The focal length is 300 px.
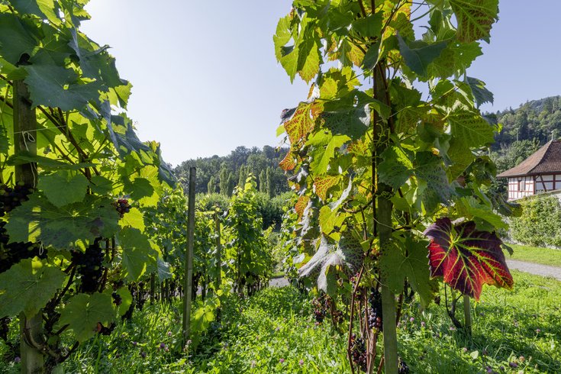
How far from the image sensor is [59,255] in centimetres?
114

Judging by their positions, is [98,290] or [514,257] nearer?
[98,290]

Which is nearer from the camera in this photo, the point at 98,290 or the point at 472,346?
the point at 98,290

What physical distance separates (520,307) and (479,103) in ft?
19.5

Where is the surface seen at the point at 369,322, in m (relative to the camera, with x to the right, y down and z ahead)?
(0.48, 0.73, 1.62)

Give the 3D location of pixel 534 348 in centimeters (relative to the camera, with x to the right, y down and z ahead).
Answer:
(277, 176, 326)

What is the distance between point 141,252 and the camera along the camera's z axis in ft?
3.74

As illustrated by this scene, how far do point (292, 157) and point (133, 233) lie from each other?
1.05 m

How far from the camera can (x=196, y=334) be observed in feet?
12.5

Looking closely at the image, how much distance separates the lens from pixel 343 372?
2500mm

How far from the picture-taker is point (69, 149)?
4.08ft

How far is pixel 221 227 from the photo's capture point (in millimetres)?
7059

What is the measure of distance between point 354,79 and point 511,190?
115 ft

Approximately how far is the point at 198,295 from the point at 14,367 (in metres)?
6.27

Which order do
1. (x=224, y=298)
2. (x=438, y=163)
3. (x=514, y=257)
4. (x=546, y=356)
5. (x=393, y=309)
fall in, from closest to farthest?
(x=438, y=163)
(x=393, y=309)
(x=546, y=356)
(x=224, y=298)
(x=514, y=257)

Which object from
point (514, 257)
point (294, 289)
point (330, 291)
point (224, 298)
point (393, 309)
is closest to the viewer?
point (393, 309)

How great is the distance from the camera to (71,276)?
1105mm

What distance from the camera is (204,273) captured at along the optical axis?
22.0 ft

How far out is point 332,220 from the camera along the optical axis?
4.37 feet

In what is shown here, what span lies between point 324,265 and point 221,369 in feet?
7.09

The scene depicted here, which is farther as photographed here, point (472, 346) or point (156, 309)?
point (156, 309)

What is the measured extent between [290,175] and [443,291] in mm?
5071

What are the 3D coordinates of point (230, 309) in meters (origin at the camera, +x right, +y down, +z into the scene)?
(-0.89, 2.19, 5.36)
